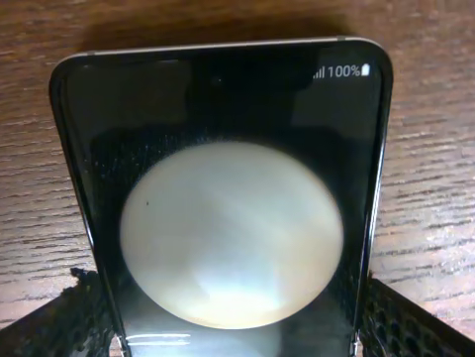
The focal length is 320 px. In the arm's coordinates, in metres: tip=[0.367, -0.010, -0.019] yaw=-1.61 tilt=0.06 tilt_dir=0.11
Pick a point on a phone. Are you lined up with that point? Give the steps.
Phone: pixel (221, 198)
Spot straight below the gripper: (238, 292)
Gap right in the image ≈ -0.004 m
Gap up in the image ≈ 0.035 m
Image right, in the arm's axes = (cos(yaw), sin(yaw)) = (cos(-1.61), sin(-1.61)) = (-0.039, -0.999)
Image up, in the arm's axes = (-sin(yaw), cos(yaw)) = (0.999, -0.039)
Move = gap right * image right + gap up * image up = -0.004 * (-0.039, -0.999) + 0.035 * (0.999, -0.039) = (0.035, 0.003) m
Goal = tip + move = (0.367, -0.010) + (0.035, 0.003) = (0.402, -0.007) m
Distance to move = sqrt(0.035^2 + 0.003^2) = 0.035 m
Lined up (within 0.02 m)? 0.035 >= 0.02, so no
